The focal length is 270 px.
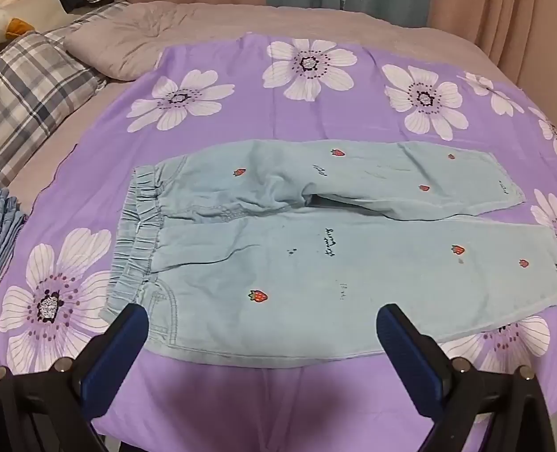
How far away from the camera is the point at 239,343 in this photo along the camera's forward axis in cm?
23.7

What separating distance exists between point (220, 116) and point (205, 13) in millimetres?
813

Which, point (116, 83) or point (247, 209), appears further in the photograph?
point (116, 83)

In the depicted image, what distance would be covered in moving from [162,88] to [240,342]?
23.64 inches

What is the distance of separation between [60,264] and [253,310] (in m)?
0.268

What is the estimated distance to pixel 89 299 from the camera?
0.252 m

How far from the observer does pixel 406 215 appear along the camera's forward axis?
33.2cm

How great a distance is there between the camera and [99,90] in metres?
0.608

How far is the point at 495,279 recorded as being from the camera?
0.276m

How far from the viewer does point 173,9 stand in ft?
2.686

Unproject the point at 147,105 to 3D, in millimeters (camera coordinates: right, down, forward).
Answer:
(-291, -274, 520)

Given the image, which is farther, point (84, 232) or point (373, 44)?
point (373, 44)

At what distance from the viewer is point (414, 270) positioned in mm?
289

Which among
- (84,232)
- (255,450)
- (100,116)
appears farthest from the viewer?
(100,116)

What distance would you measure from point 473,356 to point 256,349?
0.796ft

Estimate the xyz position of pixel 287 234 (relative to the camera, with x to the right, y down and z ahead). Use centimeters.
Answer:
(1.1, 1.0, 31.7)

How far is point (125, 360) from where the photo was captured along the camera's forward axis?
0.253 ft

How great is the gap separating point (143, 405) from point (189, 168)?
0.310m

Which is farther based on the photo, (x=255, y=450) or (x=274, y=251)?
(x=274, y=251)

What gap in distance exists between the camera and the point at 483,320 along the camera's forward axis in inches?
9.57

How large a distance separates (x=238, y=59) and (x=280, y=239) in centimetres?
51.1

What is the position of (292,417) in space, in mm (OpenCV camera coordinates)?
(14, 168, 195)

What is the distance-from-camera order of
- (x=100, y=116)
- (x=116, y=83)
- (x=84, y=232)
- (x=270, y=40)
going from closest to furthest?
(x=84, y=232) → (x=100, y=116) → (x=270, y=40) → (x=116, y=83)
